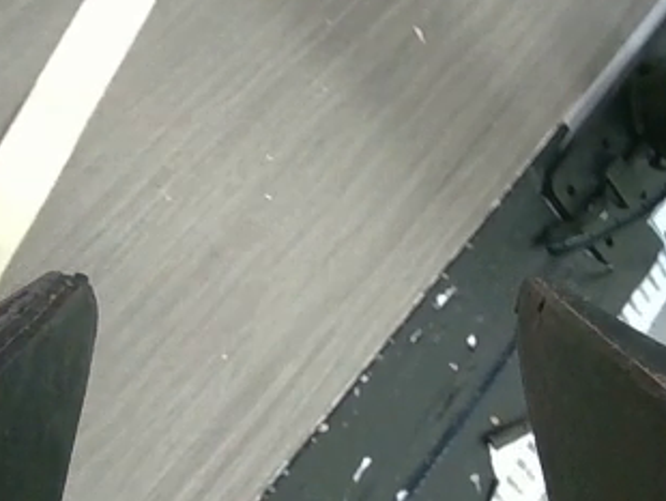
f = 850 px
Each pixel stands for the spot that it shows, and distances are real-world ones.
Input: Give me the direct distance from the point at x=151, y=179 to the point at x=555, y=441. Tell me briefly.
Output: Estimated: 269 millimetres.
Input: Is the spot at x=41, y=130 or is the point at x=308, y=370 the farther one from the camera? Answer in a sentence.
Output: The point at x=308, y=370 is deeper.
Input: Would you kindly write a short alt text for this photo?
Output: A view between two dark gripper fingers of a streaked grey-brown surface beside a darker area scattered with small pale bits.
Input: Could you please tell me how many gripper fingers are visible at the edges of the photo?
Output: Two gripper fingers
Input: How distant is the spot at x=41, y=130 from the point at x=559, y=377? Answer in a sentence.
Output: It's about 274 millimetres.
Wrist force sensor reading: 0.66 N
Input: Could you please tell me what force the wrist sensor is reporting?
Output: The wrist sensor is reporting a force of 0.66 N.
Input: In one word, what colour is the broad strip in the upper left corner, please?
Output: White
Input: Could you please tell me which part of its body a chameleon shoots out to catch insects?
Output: A chameleon shoots out its long, sticky tongue to catch insects.
